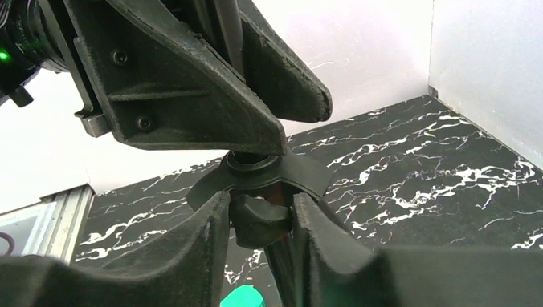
Q1. Relative to the camera, is point (530,177) farther off than point (22,244)? (yes/no)
A1. no

Q2. Which is the more distant of point (199,242) and point (521,50)?
A2. Point (521,50), it's more distant.

Q3. From this vantage point, how far off is point (64,202)?
A3. 66.6 centimetres.

Q4. How far would I have to move to get from point (22,244) to point (530,177) in a straight line?
A4. approx 81.4 centimetres

Q5. From where the camera stands, is point (500,72) or point (391,65) closer?
A5. Point (500,72) is nearer.

Q6. need distance point (199,242) to point (521,50)
A6. Roughly 59.5 centimetres in a straight line.

Q7. Between point (500,72) and point (391,65), what's the distance?
A7. They're about 20.7 centimetres apart.

